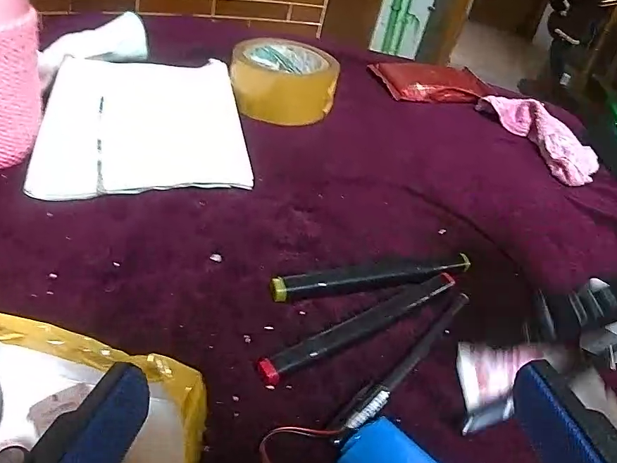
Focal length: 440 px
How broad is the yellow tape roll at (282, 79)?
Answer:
10.1cm
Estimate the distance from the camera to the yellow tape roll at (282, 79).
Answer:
37.5cm
